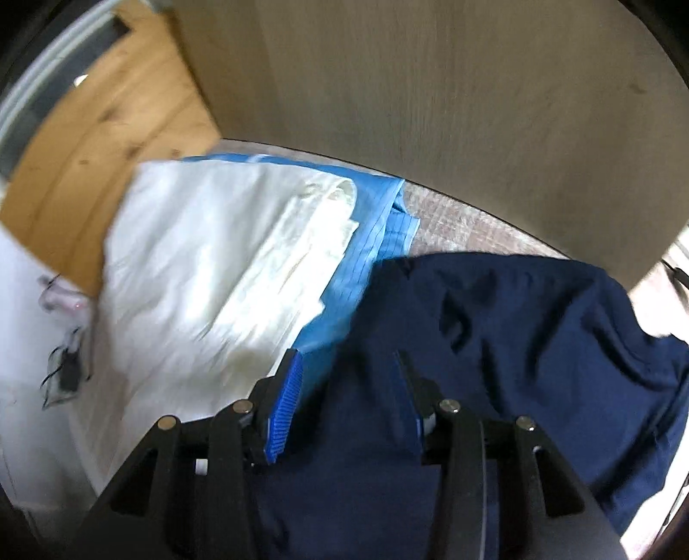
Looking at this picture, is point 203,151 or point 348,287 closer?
point 348,287

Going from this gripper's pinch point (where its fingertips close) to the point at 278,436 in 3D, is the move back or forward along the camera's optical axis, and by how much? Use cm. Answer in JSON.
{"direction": "back", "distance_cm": 5.4}

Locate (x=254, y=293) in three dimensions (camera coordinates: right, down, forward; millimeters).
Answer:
(-59, 5, 167)

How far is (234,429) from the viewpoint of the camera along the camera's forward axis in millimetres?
63

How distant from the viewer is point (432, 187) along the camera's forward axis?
0.728 ft

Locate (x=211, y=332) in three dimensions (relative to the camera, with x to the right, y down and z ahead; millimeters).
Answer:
(-84, 30, 152)

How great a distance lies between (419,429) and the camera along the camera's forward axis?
0.226 ft

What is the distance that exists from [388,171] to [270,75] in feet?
0.58

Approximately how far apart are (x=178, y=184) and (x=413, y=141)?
0.736 ft

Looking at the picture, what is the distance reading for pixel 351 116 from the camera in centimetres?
21.4

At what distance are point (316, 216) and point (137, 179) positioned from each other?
232mm

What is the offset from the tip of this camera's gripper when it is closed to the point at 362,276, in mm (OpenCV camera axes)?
(12, -43, 47)

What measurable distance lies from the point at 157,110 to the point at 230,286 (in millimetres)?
359

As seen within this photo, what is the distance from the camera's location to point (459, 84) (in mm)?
130

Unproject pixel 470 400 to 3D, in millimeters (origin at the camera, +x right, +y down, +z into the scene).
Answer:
(72, 65, 129)

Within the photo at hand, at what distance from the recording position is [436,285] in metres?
0.16

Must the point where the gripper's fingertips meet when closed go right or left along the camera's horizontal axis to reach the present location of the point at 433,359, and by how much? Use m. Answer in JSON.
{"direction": "right", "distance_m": 0.050}

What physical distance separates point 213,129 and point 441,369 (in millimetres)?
465

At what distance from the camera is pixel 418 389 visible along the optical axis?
3.31 inches

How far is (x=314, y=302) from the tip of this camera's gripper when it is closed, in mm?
51

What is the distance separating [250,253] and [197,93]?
36.1cm

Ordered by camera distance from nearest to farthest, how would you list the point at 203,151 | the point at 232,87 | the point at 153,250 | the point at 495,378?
the point at 495,378
the point at 153,250
the point at 232,87
the point at 203,151

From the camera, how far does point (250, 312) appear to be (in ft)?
0.54

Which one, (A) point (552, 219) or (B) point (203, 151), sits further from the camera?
(B) point (203, 151)

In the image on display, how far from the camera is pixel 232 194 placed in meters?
0.19

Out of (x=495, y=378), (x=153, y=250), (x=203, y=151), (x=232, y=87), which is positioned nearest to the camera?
(x=495, y=378)

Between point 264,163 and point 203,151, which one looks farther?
point 203,151
